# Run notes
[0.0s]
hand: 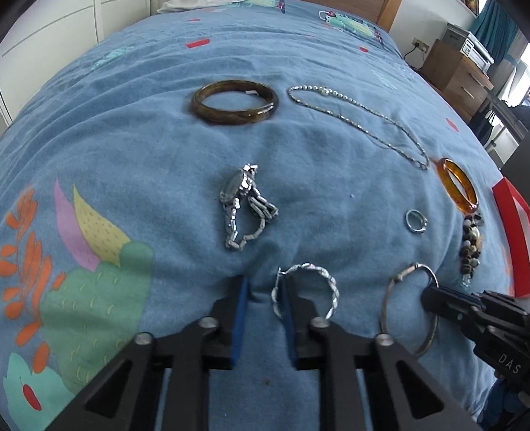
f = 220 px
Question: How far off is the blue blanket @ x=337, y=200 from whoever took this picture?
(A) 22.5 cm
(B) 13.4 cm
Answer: B

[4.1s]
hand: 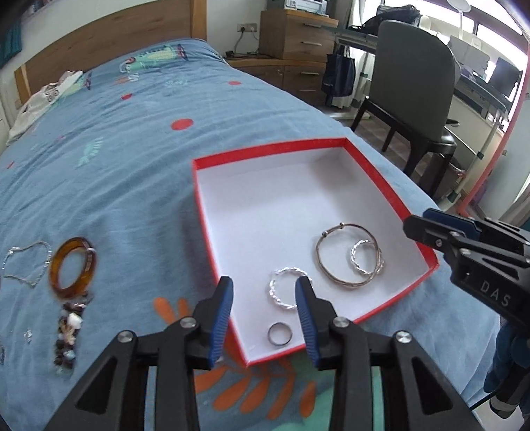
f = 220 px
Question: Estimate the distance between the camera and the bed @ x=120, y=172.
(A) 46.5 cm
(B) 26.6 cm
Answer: B

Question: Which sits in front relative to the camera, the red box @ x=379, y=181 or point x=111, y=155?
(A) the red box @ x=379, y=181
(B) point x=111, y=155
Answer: A

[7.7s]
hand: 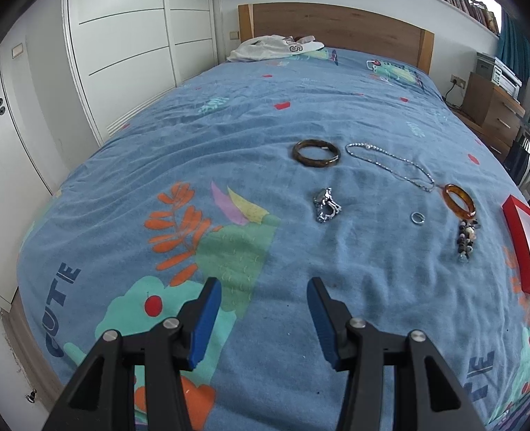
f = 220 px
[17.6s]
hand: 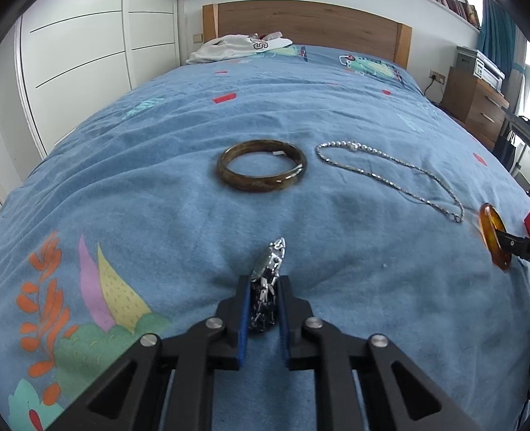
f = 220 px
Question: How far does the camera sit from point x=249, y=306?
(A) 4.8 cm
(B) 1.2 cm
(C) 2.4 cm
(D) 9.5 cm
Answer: D

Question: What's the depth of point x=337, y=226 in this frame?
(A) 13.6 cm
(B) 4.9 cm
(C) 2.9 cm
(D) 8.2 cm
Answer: A

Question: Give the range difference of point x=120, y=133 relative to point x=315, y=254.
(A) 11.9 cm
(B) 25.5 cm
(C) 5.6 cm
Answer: A

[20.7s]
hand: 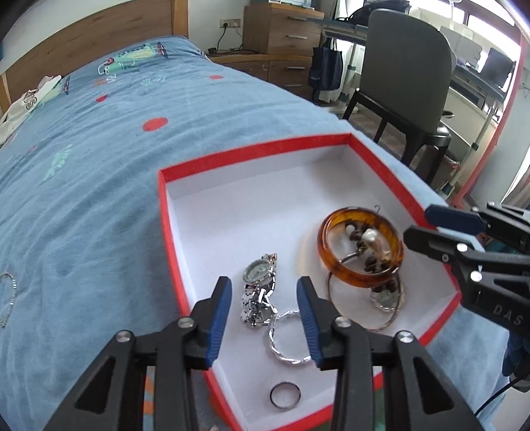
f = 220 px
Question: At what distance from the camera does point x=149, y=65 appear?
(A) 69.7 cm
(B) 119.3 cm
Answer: A

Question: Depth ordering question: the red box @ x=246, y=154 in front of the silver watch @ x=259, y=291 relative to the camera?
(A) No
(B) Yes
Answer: A

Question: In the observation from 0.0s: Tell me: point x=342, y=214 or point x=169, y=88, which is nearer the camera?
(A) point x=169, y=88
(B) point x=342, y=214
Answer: B

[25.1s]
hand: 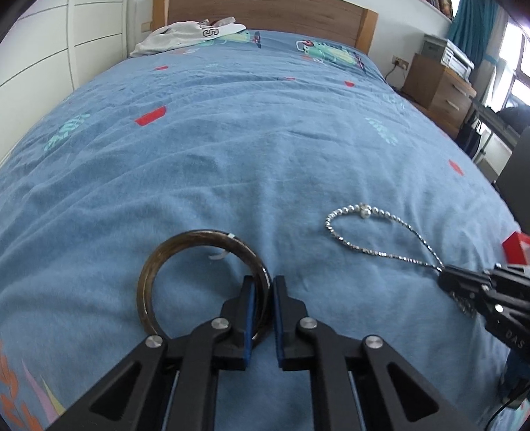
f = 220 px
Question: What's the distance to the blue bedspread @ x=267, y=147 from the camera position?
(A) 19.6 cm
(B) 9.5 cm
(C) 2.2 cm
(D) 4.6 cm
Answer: A

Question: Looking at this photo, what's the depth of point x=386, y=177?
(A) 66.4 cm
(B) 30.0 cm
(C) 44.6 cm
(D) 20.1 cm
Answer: D

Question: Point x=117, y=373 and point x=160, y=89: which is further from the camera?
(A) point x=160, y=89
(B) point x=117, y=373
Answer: A

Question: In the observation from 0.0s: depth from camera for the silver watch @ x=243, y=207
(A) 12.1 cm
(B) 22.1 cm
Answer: A

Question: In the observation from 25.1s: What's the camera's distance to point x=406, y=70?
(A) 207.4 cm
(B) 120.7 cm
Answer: B

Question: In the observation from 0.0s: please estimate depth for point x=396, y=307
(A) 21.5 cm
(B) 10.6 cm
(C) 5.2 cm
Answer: B

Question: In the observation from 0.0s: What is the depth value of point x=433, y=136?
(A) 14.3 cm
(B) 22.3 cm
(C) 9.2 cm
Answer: B

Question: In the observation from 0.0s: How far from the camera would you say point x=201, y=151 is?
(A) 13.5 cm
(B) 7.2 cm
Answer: A

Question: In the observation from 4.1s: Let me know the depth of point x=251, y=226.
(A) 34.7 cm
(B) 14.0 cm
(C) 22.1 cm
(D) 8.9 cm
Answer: C

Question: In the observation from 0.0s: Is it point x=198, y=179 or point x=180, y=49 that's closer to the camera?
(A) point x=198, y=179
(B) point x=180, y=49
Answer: A

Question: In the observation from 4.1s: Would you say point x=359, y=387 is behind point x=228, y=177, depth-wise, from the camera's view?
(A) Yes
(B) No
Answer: B

